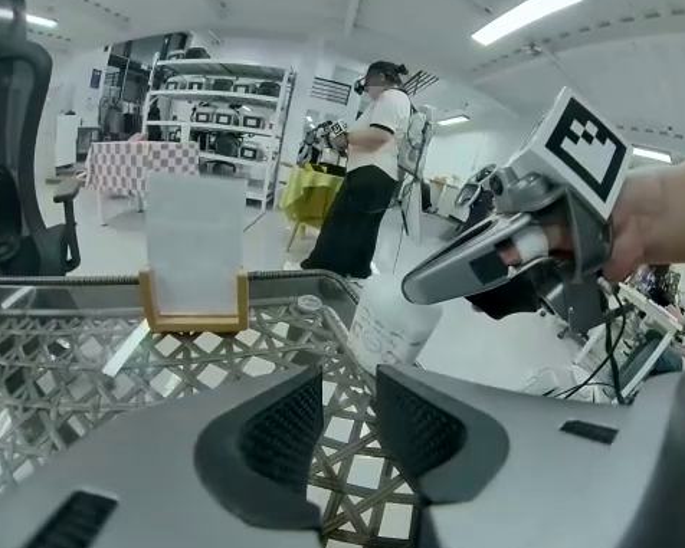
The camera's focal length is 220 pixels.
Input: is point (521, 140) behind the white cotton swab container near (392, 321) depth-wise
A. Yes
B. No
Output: A.
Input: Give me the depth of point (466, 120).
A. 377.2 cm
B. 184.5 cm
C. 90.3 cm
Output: A.
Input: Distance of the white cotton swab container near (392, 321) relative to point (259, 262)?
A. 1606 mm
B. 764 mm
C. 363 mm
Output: A.
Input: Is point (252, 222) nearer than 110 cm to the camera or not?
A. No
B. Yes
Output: A.
